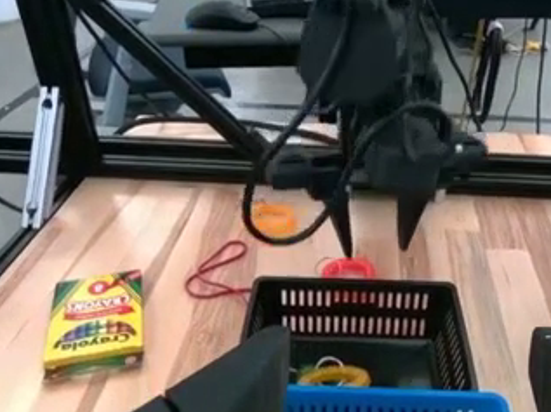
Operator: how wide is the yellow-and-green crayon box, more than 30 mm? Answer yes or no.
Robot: yes
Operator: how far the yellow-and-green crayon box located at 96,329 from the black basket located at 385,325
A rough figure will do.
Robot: 228 mm
